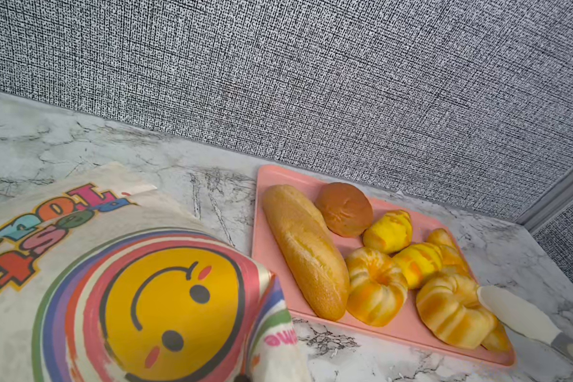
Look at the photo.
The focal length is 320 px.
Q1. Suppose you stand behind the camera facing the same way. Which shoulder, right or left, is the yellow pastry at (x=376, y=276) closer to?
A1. Right

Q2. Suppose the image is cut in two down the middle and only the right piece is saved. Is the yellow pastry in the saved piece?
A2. Yes

